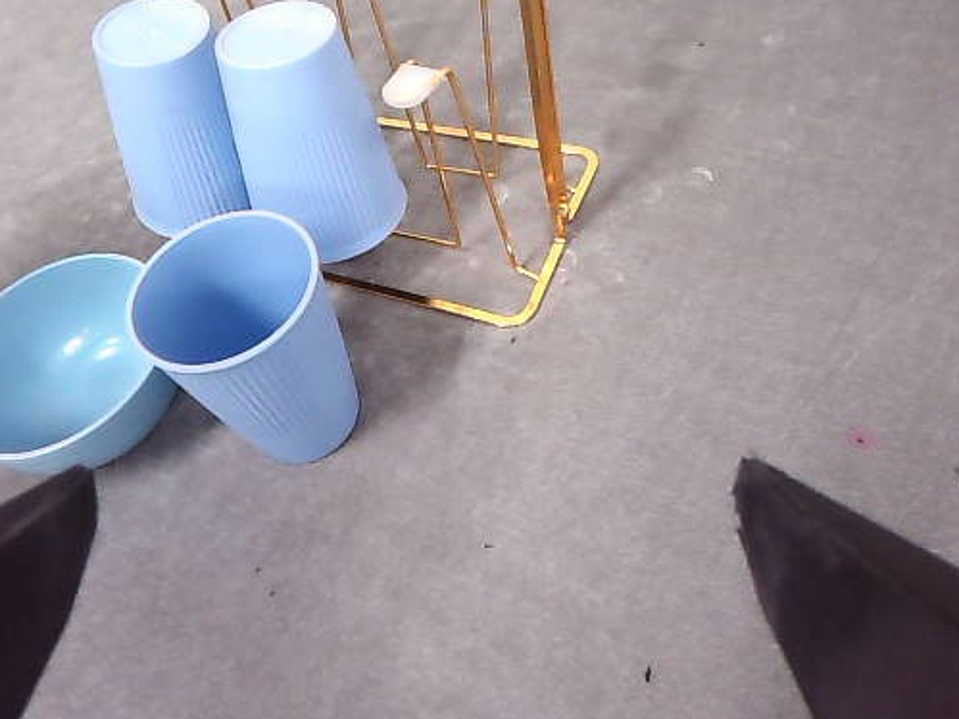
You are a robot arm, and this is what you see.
Query: Suppose you trimmed away the right half of the picture. Would most of the tall ribbed medium-blue tumbler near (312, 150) remain?
Result: Yes
Query: If the gripper needs to retreat from the cup, does it go left or right from the camera's viewpoint?
Result: Right
Query: If this picture were projected onto a screen, which side would the cup be on for the audience in front: right or left?
Result: Left
Query: In normalised coordinates running from -1 at the right edge to +1 at the left edge, is the bowl near (47, 383)'s horizontal coordinate negative or positive?
Result: Positive
Query: If the image is read out row by row starting from the top, is the cup reached before the tall ribbed medium-blue tumbler?
Result: No
